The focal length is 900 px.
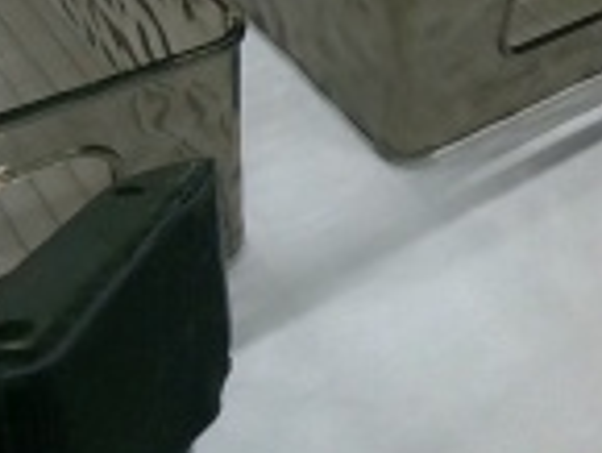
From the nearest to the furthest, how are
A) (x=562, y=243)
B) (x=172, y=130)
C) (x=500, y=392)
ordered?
(x=172, y=130)
(x=500, y=392)
(x=562, y=243)

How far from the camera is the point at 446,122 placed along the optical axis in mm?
274

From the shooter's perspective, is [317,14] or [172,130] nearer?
[172,130]

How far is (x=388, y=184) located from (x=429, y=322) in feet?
0.166

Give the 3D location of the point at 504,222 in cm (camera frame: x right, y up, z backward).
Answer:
(6.1, 0.1, -26.5)

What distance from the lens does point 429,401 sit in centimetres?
22.7

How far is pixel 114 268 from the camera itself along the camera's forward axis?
0.077 metres

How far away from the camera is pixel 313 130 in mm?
289

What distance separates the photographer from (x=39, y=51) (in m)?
0.308

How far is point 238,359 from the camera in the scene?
0.774 ft

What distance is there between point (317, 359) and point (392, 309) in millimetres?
25

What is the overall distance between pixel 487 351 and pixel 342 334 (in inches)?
1.50

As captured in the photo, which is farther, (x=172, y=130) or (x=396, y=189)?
(x=396, y=189)

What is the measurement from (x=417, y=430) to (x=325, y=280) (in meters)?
0.050

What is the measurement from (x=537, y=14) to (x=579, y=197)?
9.0 cm

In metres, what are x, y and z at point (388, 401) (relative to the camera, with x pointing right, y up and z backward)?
(0.022, -0.043, -0.227)

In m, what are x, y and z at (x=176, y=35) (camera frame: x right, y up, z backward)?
(-0.031, 0.049, -0.238)

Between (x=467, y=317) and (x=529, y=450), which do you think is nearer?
(x=529, y=450)

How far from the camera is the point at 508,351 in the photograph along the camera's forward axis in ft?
0.773

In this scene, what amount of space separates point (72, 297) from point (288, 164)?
0.685 feet

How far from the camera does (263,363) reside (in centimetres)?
23.5

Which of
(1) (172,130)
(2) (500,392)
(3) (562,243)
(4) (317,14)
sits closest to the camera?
(1) (172,130)

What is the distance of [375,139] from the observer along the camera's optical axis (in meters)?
0.280
